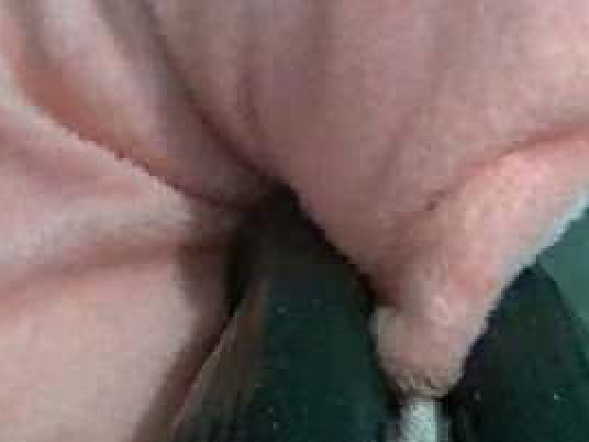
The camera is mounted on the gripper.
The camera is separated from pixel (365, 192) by 7.6 cm.
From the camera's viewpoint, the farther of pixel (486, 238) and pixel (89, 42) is pixel (89, 42).
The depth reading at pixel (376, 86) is 7.4 cm.
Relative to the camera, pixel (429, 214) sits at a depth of 7.1 cm.
